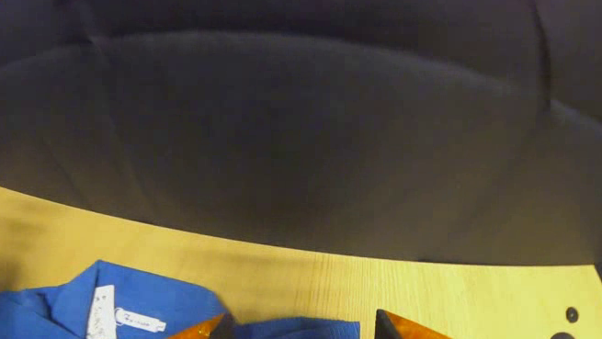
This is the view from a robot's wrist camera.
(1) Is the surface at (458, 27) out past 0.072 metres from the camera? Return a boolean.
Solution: true
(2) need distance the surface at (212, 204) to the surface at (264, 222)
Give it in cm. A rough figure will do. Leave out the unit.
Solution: 6
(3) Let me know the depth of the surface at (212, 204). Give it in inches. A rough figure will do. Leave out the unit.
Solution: 11
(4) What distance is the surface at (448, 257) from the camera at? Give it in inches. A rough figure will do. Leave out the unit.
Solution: 12
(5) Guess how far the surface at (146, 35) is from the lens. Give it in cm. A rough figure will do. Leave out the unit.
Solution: 17
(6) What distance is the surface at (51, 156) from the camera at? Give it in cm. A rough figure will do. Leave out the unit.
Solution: 29
